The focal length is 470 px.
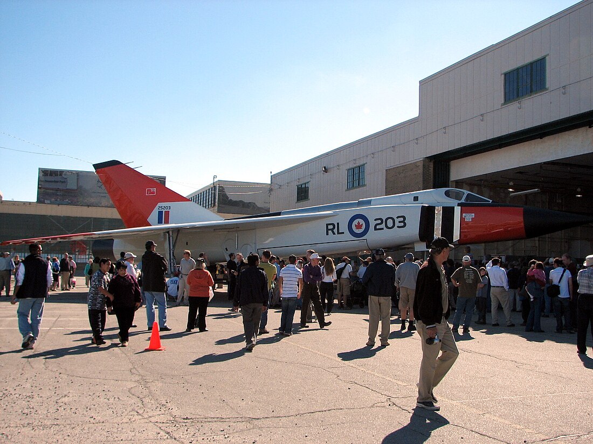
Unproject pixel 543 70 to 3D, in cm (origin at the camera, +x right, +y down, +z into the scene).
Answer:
(928, -571, 1748)

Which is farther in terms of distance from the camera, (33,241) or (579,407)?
(33,241)

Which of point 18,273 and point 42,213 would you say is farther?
point 42,213

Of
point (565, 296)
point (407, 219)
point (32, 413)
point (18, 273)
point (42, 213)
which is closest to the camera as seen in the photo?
point (32, 413)

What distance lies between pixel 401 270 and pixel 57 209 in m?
46.7

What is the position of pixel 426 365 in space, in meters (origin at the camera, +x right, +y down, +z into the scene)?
(1.33, 1.48, 4.78)

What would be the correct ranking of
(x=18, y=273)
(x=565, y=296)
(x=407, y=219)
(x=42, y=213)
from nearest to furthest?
1. (x=18, y=273)
2. (x=565, y=296)
3. (x=407, y=219)
4. (x=42, y=213)

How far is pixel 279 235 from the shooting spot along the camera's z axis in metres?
18.0

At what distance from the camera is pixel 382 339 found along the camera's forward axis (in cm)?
830

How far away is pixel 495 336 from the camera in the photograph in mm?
9734

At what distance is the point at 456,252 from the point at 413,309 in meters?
19.9

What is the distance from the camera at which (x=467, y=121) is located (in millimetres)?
20688

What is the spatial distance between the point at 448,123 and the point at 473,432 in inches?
773

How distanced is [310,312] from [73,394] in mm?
7076

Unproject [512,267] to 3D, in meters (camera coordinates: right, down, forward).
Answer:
(6.88, 1.44, 14.85)

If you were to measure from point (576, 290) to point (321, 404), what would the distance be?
8623 millimetres

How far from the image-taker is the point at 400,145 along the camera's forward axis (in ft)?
80.7

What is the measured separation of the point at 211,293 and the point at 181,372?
3.74 metres

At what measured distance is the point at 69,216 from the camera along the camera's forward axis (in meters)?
47.8

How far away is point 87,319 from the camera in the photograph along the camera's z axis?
11.3 meters

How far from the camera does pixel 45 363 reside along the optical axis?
6.37 metres

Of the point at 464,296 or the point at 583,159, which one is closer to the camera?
the point at 464,296

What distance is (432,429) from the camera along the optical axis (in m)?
4.11
